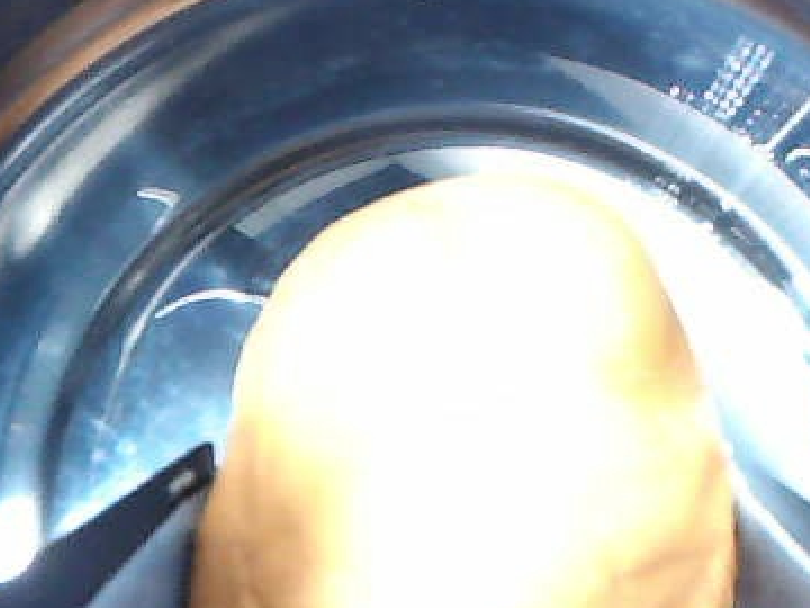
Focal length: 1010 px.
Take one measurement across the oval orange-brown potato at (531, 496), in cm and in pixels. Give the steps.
Physical size ~ 5.5 cm
Edge pixels: (208, 496), (732, 496)
Apparent size = 732 - 208 = 524 px
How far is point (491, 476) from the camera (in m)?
0.09
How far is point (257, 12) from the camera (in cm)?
14.2
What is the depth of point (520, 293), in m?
0.10
